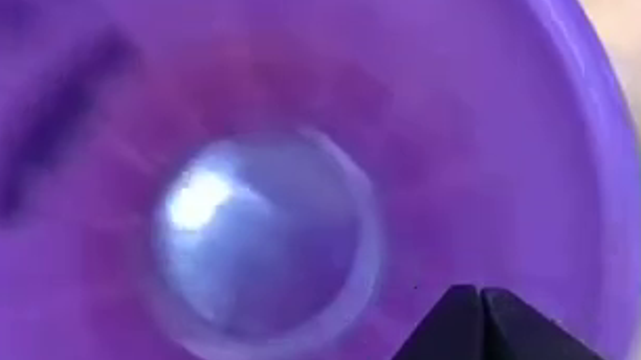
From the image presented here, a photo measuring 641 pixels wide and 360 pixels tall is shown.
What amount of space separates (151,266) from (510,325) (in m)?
0.166

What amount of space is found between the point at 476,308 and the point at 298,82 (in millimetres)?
129

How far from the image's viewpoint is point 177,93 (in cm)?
20.5

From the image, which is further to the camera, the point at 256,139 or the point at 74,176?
the point at 256,139

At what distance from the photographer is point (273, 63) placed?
0.201m

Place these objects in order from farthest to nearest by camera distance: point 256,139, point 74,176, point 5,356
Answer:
point 256,139
point 74,176
point 5,356

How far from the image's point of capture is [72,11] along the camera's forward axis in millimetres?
167

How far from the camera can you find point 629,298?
0.115 metres

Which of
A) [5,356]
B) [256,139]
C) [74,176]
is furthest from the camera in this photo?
[256,139]

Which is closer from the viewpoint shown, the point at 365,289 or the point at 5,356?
the point at 5,356

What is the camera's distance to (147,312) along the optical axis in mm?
226

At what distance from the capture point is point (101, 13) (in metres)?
0.171

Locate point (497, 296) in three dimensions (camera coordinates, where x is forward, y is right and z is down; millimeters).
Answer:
(98, 26, 17)

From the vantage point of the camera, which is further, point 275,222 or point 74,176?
point 275,222

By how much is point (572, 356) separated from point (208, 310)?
6.77 inches

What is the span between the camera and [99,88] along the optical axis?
190 mm

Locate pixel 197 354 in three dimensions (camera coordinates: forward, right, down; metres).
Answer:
(0.227, -0.039, 0.057)

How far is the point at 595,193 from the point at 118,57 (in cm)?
12.5

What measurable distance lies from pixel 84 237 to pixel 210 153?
0.154 ft

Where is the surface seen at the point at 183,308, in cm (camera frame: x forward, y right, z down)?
(23.2, -4.4, 4.3)

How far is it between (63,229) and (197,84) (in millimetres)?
55

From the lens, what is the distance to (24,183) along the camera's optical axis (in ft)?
0.611

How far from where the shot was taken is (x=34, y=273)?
0.188m
